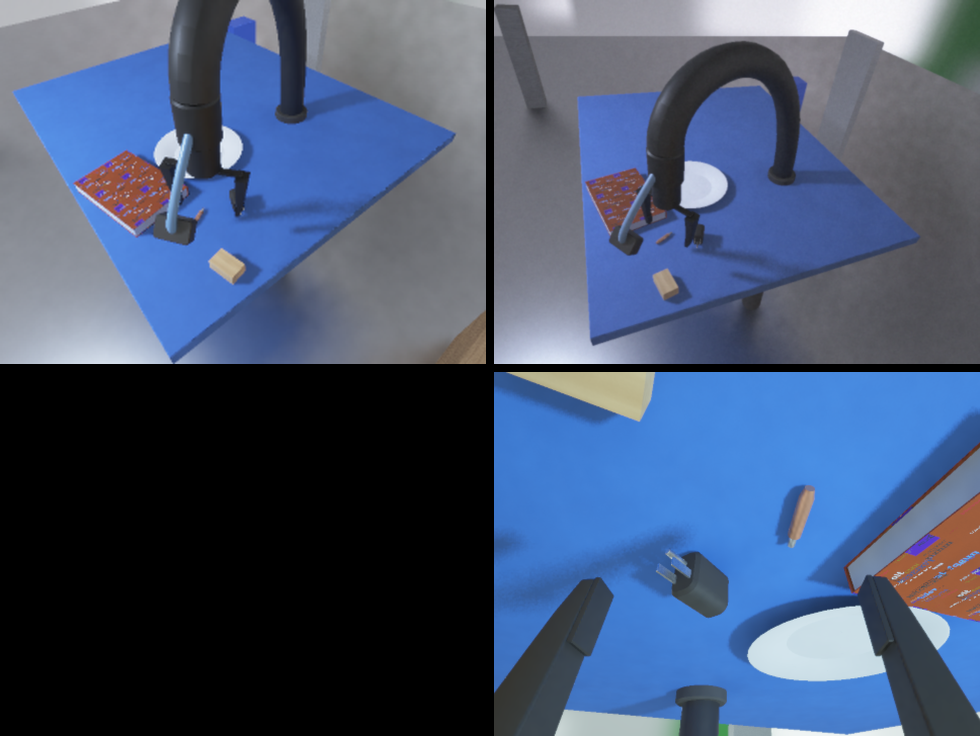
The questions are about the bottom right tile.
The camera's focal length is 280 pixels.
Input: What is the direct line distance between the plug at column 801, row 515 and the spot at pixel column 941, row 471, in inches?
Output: Roughly 3.2 inches in a straight line.
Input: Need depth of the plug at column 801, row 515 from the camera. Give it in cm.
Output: Its depth is about 16.7 centimetres.
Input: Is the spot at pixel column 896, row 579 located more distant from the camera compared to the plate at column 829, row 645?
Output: No.
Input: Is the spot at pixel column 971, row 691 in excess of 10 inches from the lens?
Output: Yes.
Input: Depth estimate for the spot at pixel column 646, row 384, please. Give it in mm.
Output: Close to 106 millimetres.
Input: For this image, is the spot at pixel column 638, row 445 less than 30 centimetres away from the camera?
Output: Yes.
